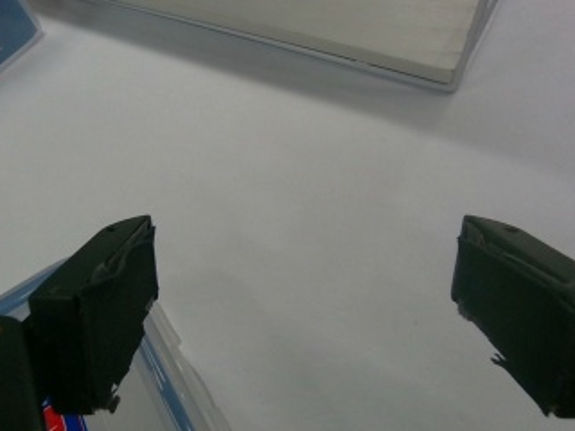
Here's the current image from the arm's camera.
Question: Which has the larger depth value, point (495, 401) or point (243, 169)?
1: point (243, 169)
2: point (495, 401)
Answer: 1

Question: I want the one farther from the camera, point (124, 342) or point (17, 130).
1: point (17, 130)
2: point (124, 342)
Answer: 1

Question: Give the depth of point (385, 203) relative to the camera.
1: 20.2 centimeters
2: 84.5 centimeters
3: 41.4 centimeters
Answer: 1

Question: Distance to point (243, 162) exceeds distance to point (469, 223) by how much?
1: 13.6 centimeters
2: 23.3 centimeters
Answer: 1

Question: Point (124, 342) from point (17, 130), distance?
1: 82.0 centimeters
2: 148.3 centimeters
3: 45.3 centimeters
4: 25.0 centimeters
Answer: 4

